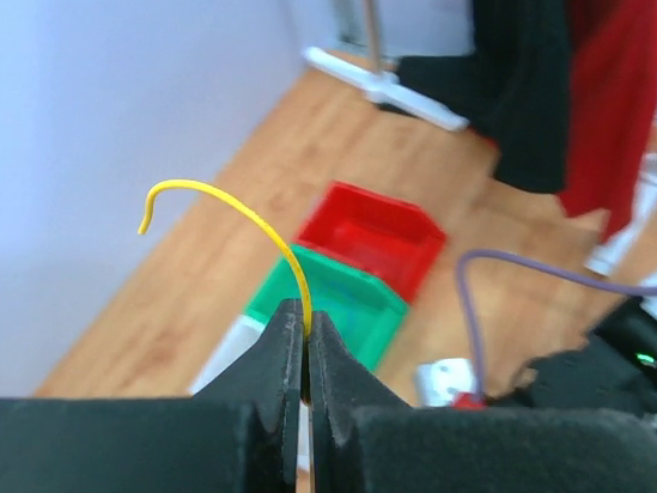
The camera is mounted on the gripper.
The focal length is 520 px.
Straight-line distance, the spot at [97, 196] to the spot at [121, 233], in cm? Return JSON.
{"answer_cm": 8.4}
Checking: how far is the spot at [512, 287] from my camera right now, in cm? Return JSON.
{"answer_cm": 70.5}
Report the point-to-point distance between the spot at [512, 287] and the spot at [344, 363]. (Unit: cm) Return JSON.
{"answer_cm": 65.5}
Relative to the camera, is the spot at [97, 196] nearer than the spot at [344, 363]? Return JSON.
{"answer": false}
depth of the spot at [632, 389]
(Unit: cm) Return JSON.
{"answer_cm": 40.0}
